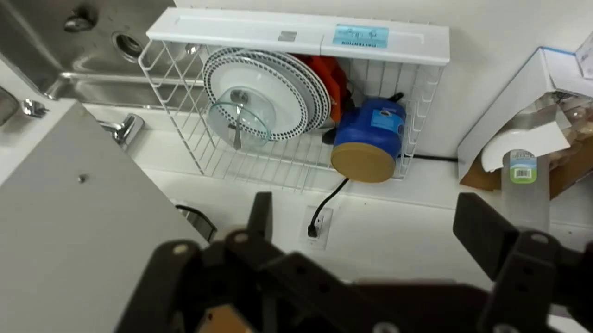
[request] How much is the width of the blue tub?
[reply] About 5.9 inches
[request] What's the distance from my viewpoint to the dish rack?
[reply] About 24.7 inches
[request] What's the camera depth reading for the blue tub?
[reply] About 29.7 inches
